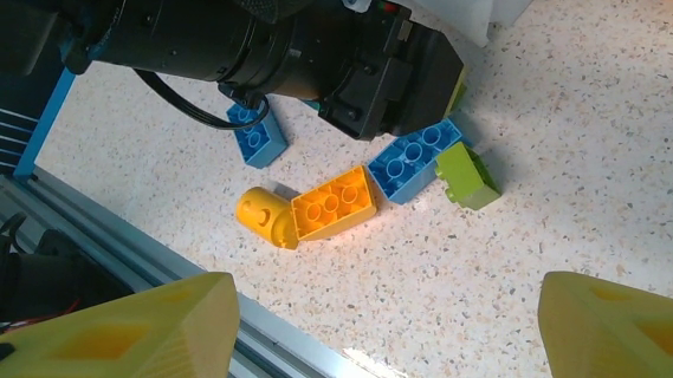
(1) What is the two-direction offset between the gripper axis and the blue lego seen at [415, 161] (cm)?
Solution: 2.0 cm to the right, then 8.1 cm down
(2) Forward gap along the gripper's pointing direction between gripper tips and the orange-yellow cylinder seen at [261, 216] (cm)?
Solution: 20.3 cm
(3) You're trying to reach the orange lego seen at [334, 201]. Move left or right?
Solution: left
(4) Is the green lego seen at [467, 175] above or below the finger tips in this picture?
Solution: above
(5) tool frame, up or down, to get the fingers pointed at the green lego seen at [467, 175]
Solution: down
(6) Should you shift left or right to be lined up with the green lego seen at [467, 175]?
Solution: right
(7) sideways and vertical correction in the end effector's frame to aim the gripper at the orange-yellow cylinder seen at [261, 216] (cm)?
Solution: 8.8 cm to the left, then 13.8 cm down
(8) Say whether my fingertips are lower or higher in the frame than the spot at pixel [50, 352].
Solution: higher
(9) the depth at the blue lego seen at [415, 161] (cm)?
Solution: 29.7 cm
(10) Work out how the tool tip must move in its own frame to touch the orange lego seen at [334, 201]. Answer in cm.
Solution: 3.5 cm to the left, then 12.3 cm down, then 20.2 cm forward
